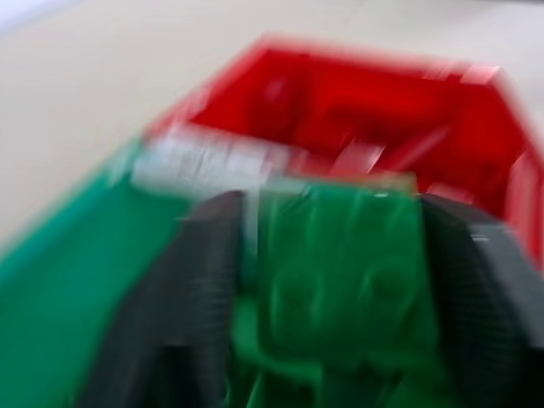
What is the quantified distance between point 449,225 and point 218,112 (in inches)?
7.86

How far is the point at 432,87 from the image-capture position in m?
0.248

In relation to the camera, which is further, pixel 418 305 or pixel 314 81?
pixel 314 81

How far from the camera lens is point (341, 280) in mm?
83

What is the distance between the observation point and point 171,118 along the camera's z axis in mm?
239

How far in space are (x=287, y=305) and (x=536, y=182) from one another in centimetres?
20.7

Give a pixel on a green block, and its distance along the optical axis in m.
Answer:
[333, 259], 0.084 m

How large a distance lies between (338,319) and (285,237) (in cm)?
1.8

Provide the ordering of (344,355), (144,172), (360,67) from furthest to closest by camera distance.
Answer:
1. (360,67)
2. (144,172)
3. (344,355)

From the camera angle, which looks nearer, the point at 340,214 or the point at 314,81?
the point at 340,214

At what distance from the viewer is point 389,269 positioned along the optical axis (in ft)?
0.271

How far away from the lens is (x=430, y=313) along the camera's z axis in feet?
0.263

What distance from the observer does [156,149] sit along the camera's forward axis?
0.693 feet

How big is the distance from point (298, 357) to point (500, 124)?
0.207m

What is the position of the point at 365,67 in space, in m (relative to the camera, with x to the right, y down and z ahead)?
(0.055, -0.081, 0.264)

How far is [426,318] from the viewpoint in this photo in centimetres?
8.0

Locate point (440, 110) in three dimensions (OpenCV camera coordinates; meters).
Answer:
(0.096, -0.053, 0.252)

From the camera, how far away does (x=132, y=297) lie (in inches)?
2.71
